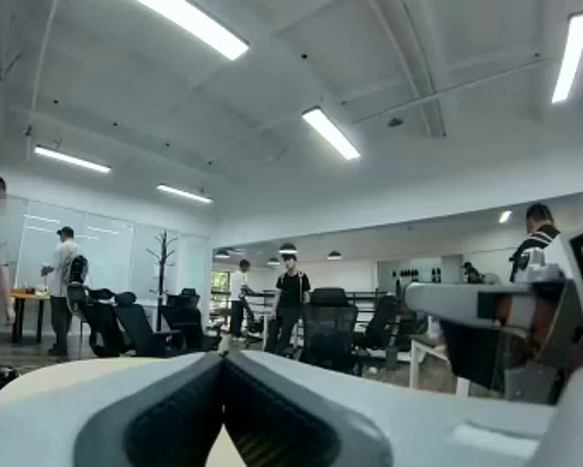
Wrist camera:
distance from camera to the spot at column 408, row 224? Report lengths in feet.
~14.7 feet
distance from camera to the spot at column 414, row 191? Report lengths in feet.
~14.5 feet
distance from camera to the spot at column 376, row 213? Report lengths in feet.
~15.4 feet
